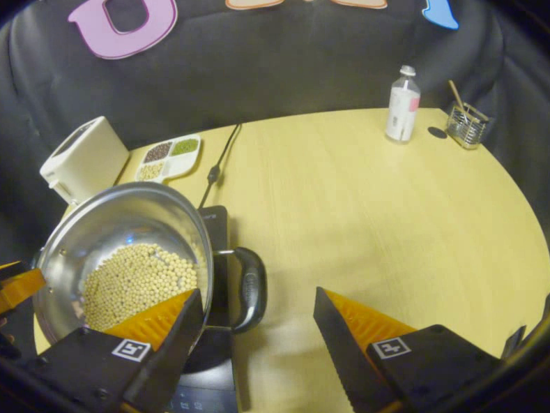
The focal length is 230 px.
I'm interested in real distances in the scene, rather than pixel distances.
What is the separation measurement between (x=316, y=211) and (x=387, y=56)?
48.0cm

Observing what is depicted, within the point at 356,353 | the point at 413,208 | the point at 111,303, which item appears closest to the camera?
the point at 356,353

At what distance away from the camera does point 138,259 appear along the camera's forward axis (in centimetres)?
25.2

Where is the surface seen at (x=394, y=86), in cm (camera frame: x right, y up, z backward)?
(24.3, 26.4, -33.9)

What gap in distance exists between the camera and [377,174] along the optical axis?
1.260 feet

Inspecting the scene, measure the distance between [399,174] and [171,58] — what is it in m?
0.549

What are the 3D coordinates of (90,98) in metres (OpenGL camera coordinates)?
(-0.475, 0.322, -0.368)

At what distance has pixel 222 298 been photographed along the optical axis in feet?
0.701

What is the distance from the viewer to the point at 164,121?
1.659ft

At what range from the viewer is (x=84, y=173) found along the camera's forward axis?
1.172 feet

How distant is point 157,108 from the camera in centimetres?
46.2

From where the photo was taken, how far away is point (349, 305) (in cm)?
11.9

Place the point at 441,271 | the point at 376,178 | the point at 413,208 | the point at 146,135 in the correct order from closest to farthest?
the point at 441,271, the point at 413,208, the point at 376,178, the point at 146,135

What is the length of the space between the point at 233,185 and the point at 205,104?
0.271 m

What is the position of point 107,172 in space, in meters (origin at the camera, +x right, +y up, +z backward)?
(-0.410, 0.092, -0.432)

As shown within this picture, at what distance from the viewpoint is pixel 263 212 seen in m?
0.364

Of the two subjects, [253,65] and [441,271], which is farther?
[253,65]

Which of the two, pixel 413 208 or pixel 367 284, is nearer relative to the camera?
pixel 367 284

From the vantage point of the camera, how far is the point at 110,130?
440 millimetres

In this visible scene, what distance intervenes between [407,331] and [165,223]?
10.61 inches

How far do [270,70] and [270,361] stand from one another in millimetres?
608

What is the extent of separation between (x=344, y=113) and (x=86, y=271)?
68.7 cm
